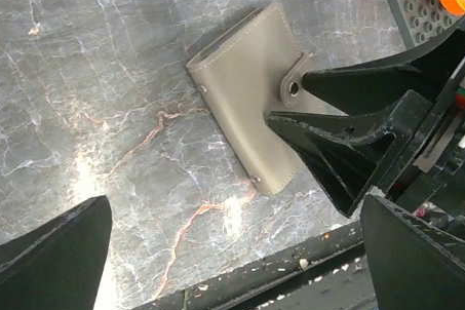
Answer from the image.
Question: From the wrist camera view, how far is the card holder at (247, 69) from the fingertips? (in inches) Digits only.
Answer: 5.7

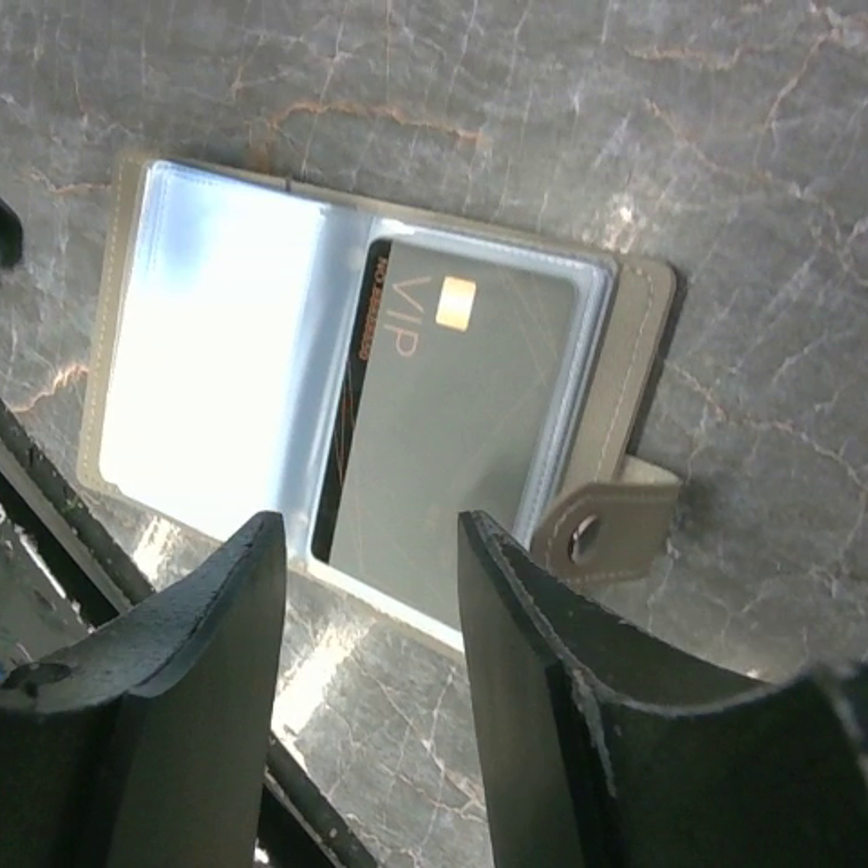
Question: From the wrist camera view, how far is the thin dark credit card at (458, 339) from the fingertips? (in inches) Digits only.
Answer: 2.1

